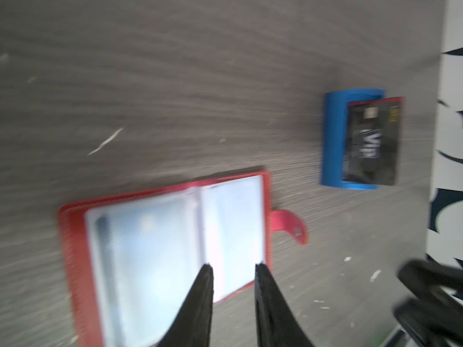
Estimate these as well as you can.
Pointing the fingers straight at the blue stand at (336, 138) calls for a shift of twelve centimetres right and two centimetres up.
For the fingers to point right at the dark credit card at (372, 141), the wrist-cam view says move up.
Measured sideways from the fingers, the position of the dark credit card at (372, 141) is fifteen centimetres right.
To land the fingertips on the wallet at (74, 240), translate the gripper nine centimetres left, zero centimetres up and two centimetres forward.
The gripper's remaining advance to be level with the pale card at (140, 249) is three centimetres.
